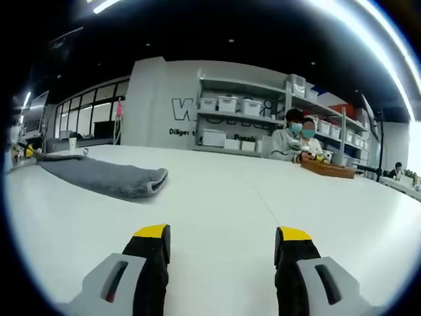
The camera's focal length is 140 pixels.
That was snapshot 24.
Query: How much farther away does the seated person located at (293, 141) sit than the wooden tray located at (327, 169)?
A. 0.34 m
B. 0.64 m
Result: B
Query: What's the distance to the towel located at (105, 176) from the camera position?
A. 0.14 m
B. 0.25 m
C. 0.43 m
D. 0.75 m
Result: B
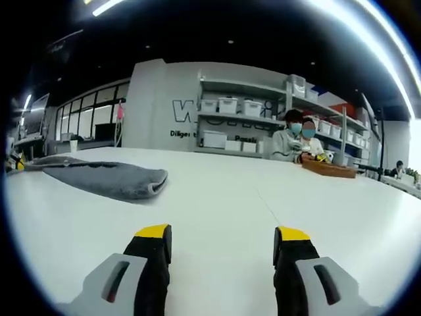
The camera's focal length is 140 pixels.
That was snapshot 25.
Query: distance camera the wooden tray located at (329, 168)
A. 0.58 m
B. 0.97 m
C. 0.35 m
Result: A
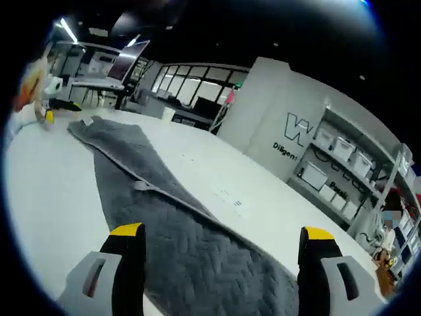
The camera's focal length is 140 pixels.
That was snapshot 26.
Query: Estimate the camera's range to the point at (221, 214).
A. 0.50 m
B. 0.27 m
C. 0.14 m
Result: B
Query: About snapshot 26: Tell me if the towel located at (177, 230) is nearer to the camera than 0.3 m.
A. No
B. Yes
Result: B
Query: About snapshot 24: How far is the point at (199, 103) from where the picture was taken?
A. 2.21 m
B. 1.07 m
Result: A
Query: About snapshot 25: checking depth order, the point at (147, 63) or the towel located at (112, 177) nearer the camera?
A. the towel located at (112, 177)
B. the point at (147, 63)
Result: A
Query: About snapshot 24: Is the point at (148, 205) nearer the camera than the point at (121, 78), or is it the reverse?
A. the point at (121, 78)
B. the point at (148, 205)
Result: B
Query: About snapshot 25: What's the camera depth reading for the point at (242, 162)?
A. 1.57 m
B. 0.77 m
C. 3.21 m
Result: B
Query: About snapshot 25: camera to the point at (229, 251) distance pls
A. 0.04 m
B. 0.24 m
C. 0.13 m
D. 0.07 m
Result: C
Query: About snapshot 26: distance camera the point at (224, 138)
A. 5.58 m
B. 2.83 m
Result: B
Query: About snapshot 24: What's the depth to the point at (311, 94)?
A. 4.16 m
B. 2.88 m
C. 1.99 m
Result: C
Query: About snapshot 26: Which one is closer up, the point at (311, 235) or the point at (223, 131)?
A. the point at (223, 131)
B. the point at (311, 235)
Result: B
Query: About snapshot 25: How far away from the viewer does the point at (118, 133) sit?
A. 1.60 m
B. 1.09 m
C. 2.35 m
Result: C
